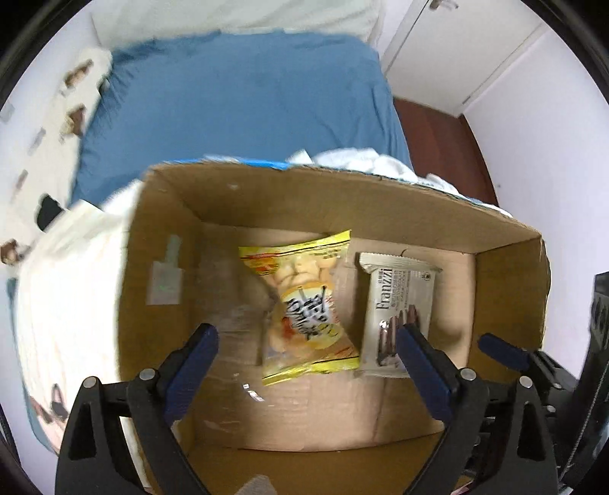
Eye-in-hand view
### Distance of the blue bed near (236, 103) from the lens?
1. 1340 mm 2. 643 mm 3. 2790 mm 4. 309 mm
2

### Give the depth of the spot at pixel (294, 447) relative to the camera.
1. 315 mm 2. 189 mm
2

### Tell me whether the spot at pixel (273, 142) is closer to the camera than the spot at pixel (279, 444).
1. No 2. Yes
1

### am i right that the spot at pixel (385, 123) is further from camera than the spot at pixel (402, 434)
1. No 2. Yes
2

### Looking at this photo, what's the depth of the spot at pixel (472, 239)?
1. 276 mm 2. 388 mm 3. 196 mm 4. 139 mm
3

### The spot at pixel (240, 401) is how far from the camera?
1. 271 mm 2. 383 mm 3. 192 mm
3

